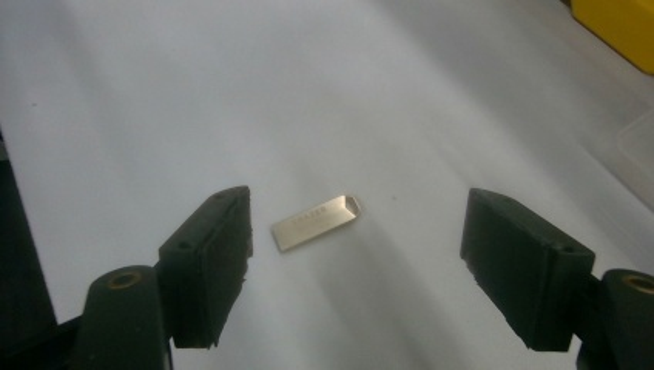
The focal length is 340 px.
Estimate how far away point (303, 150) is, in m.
0.159
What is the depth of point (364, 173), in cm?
15.4
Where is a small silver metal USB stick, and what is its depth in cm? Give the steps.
Location: (316, 222)
Opposite edges: (274, 239), (357, 203)
Apparent size = √((357 − 274)² + (239 − 203)²) = 90 px
Real size ≈ 3.9 cm
Depth = focal length × real size ÷ apparent size = 340 × 3.9 ÷ 90 = 14.7 cm
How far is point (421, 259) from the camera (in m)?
0.139
